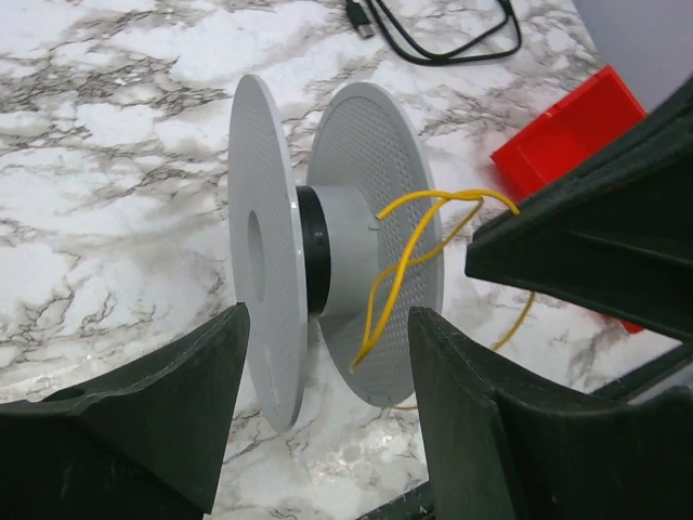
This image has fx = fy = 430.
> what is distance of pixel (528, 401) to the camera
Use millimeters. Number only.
69
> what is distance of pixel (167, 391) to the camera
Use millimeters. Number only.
82
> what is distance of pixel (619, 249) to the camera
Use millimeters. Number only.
131
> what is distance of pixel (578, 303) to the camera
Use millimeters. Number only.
143
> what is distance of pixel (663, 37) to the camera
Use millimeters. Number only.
581
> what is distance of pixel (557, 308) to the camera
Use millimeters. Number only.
451
